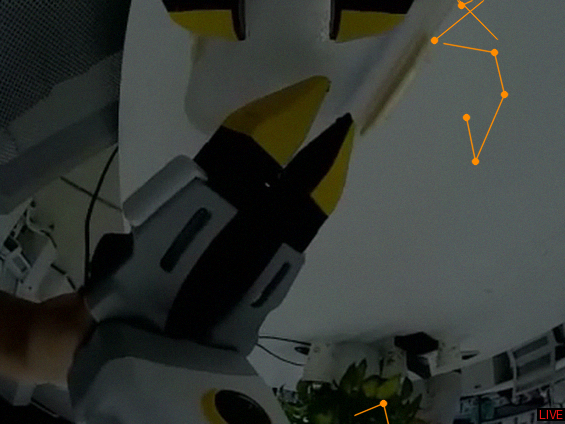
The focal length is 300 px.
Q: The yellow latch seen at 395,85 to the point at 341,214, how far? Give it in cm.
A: Approx. 15.8 centimetres.
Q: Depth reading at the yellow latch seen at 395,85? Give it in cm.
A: Approx. 19.6 centimetres.
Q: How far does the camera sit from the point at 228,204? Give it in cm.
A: Approx. 10.3 centimetres.
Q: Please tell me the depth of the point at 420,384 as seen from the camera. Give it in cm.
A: Approx. 112.3 centimetres.
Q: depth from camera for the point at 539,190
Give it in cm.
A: Approx. 24.0 centimetres.
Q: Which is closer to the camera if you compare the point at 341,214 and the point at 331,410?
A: The point at 341,214.
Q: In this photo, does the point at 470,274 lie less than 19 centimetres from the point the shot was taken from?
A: No.
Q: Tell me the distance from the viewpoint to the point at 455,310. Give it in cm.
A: Approx. 47.7 centimetres.
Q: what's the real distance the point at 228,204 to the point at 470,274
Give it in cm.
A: Approx. 42.1 centimetres.
